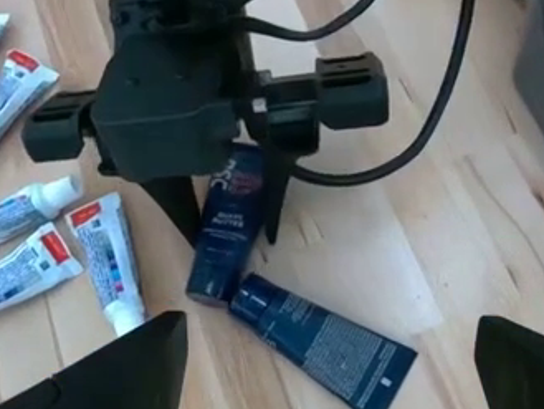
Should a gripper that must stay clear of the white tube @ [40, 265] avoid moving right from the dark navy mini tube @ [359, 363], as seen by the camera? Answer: no
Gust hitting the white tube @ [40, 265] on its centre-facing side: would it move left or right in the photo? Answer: left
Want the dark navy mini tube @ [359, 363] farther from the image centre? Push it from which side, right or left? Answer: left
